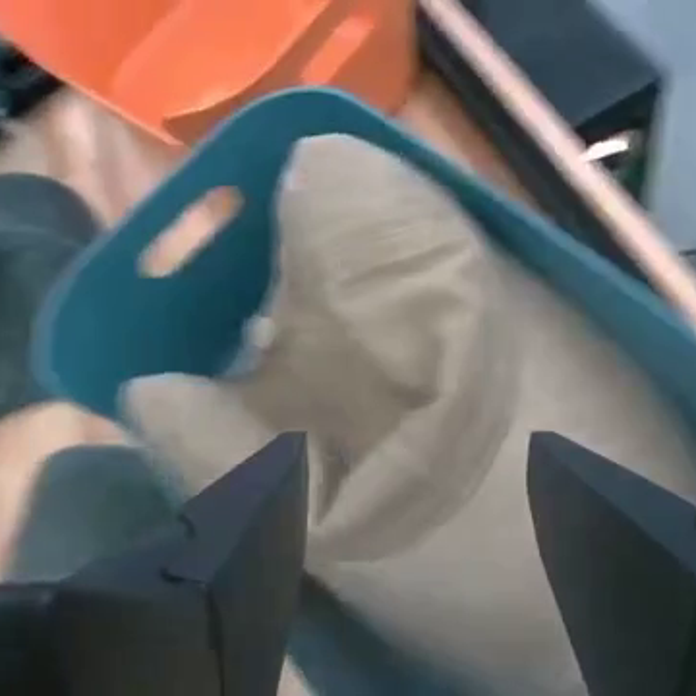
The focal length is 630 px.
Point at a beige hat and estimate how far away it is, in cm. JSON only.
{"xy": [418, 358], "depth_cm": 22.7}
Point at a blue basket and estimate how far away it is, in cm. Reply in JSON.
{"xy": [130, 325], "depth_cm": 31.7}
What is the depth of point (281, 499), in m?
0.080
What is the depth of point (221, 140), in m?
0.294
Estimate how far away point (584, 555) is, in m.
0.085
